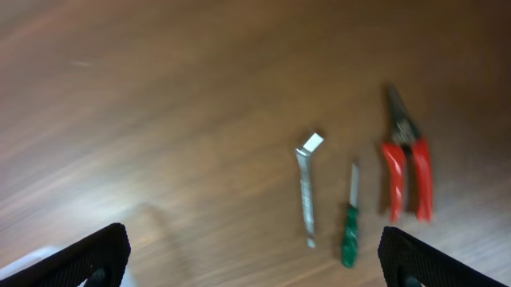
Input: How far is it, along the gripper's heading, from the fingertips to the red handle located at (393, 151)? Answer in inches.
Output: 8.3 in
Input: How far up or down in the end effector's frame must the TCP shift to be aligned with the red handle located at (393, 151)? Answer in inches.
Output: down by 2.7 in
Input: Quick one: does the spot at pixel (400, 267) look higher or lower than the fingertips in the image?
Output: lower
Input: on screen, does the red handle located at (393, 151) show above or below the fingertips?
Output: above
